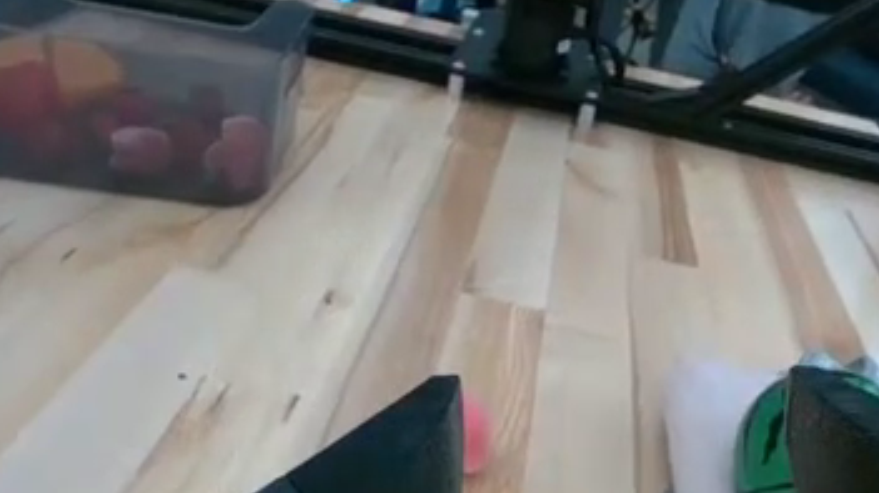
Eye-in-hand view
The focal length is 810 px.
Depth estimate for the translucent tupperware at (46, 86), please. 0.386 m
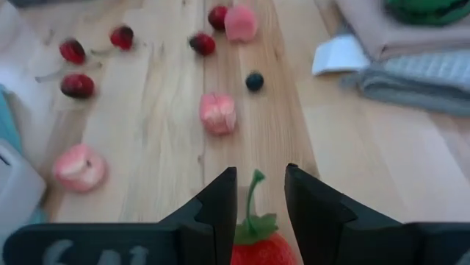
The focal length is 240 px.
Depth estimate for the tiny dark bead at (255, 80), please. 0.191 m
